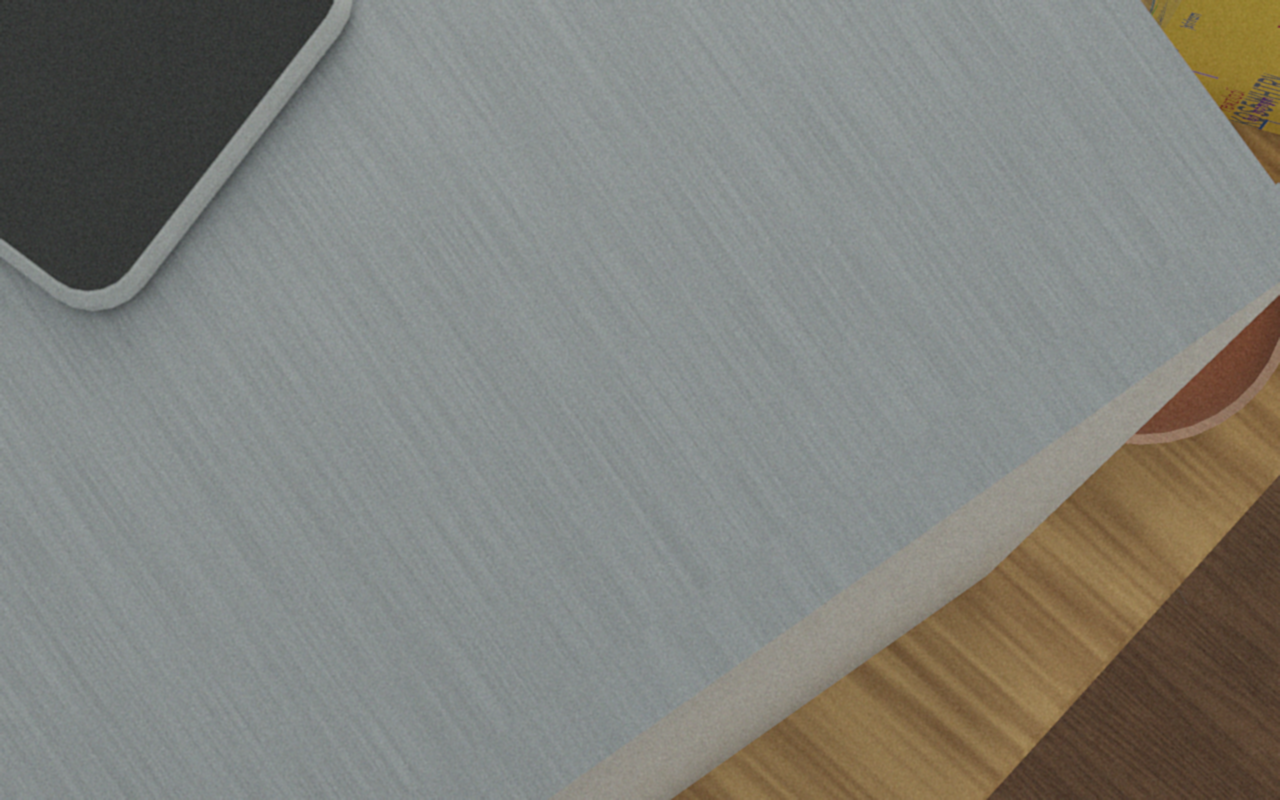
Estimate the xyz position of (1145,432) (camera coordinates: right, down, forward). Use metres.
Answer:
(0.155, 0.010, 1.281)

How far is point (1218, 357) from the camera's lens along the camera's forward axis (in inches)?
51.30

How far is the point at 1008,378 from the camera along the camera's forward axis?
2.124ft

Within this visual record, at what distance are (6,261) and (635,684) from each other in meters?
0.12

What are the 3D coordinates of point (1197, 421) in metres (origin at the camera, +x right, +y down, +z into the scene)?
(0.170, 0.007, 1.279)

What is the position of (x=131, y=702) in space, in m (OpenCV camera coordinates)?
(-0.078, 0.046, 0.642)

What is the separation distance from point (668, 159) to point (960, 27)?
0.05m

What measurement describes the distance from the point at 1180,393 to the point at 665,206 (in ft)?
2.20

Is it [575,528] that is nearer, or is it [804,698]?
[575,528]

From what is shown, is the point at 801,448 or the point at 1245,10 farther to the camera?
the point at 1245,10

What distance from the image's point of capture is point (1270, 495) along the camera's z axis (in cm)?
210.8

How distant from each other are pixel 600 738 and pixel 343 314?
7.7 cm

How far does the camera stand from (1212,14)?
1.19 meters

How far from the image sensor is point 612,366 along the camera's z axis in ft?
2.13

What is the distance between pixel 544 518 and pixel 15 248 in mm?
91

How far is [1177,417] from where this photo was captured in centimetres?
129.1

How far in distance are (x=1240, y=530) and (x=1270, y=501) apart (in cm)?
2.1

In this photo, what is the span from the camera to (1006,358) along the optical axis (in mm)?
648

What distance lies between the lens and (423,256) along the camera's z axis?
0.65 meters

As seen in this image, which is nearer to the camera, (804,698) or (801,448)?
(801,448)

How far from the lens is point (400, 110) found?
653 millimetres
